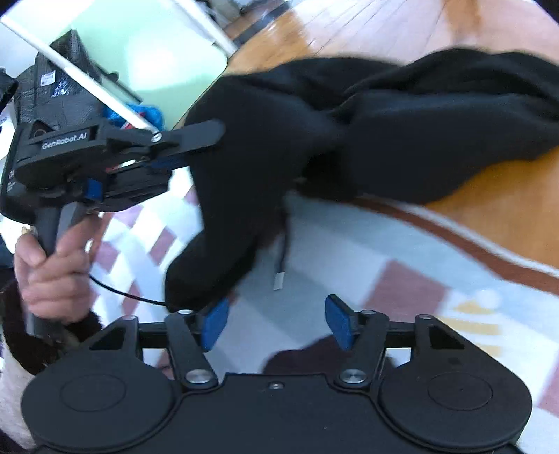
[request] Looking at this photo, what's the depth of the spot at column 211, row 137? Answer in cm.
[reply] 13.9 centimeters
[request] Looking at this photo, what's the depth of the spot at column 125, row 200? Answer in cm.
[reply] 18.1 centimeters
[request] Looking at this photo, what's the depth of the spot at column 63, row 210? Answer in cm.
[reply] 15.5 centimeters
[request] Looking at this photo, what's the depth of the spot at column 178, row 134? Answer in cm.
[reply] 13.7 centimeters
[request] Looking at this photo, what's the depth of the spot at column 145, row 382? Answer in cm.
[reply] 4.8 centimeters
